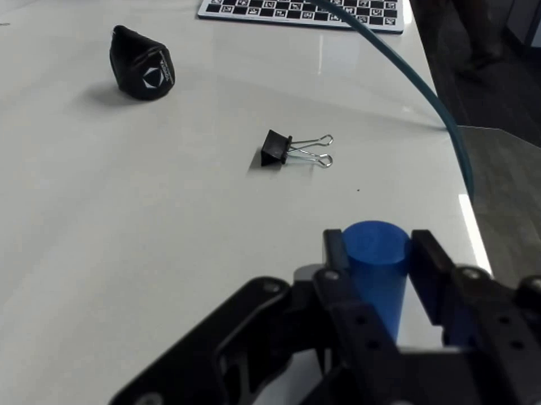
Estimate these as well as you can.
[request] depth from camera for the black binder clip at (x=275, y=149)
[reply] approximately 33.0 cm
[request] Estimate how far point (x=196, y=211) lies from the black binder clip at (x=275, y=149) in the physical scene.
[reply] approximately 8.4 cm
[request] camera to point (x=187, y=195) distance pls
[reply] approximately 30.4 cm
[request] Depth estimate for point (x=51, y=102), please.
[reply] approximately 42.7 cm
[request] What's the 3D distance point (x=513, y=135) to point (x=423, y=382)?
[reply] approximately 251.3 cm
[request] Straight-line distance, point (x=61, y=162) to point (x=462, y=358)?
[reply] approximately 33.3 cm
